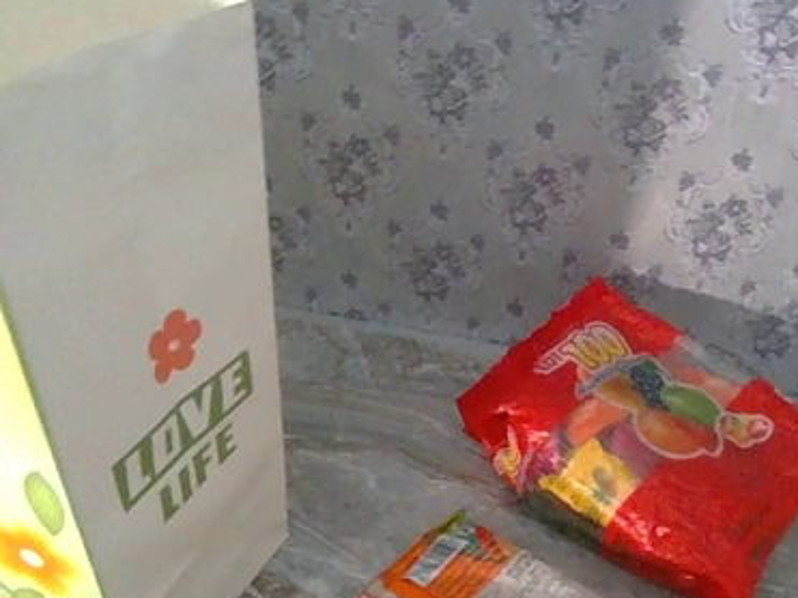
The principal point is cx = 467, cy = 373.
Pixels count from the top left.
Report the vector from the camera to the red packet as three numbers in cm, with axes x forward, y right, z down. [42.2, 9.1, 3.2]
